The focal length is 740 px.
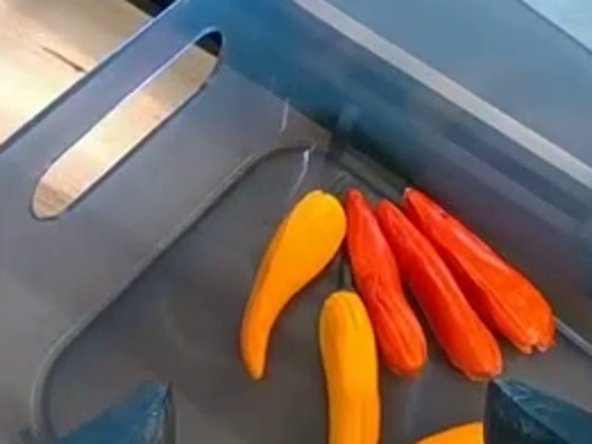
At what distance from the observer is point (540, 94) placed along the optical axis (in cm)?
18.5

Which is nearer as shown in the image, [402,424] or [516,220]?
[402,424]

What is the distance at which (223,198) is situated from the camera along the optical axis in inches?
8.76

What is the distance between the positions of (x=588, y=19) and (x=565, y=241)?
1440 mm

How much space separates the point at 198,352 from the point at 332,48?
0.089m

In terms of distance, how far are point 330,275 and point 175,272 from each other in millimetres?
44

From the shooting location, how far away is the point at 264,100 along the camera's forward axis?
9.46 inches

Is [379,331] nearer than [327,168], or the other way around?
[379,331]

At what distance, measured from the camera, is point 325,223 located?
0.211 meters

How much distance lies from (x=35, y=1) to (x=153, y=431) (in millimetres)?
199

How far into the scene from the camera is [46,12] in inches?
9.57

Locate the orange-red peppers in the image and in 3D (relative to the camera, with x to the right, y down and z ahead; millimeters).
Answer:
(409, 329), at (30, 29, 198)

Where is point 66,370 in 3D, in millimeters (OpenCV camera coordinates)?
(-61, 40, 193)

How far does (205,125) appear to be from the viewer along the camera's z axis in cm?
23.3

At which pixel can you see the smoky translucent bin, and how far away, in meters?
(123, 216), 0.215 meters

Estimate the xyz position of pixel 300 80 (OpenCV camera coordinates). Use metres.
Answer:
(0.001, -0.043, 0.231)

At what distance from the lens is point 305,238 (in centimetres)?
20.8

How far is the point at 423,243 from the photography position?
211mm
